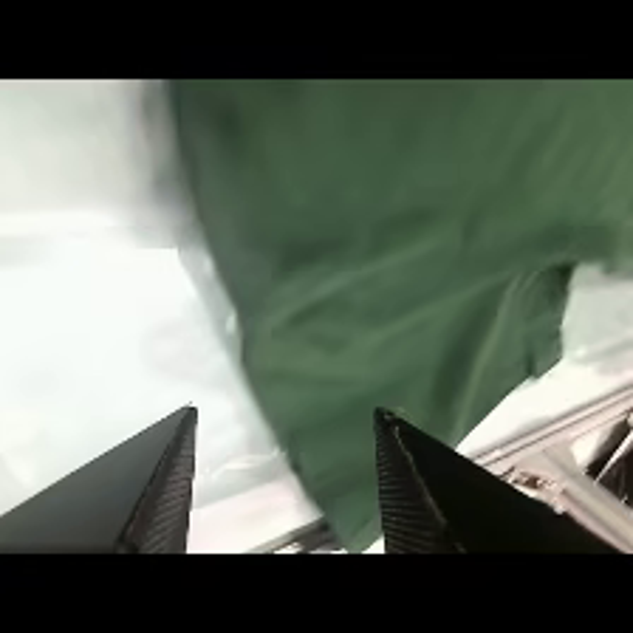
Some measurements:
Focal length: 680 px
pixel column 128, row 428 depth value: 25 cm
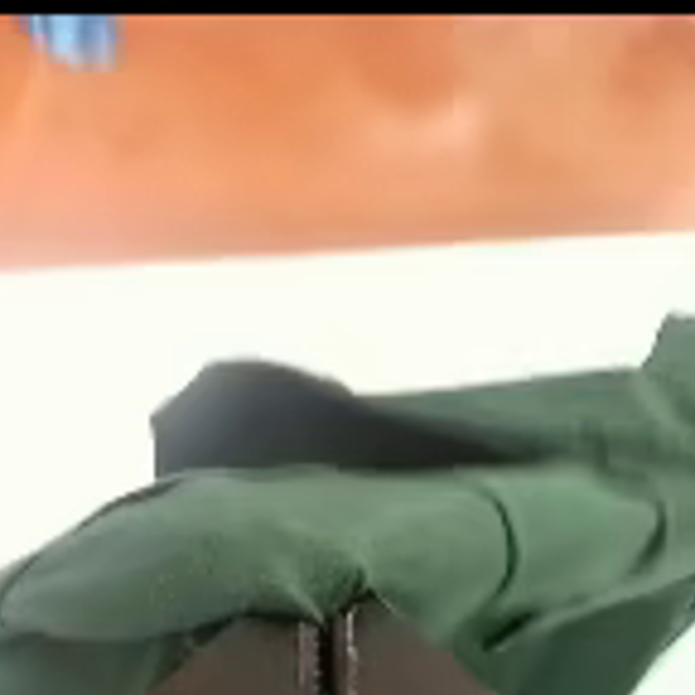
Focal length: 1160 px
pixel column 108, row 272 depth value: 85 cm
